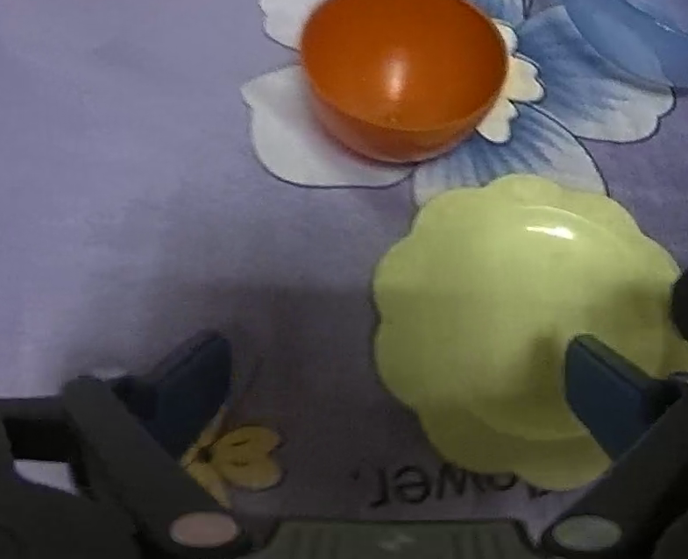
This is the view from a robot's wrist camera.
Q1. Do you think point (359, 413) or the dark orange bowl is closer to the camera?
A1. Point (359, 413)

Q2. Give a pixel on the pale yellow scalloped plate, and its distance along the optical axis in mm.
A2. (518, 314), 185 millimeters

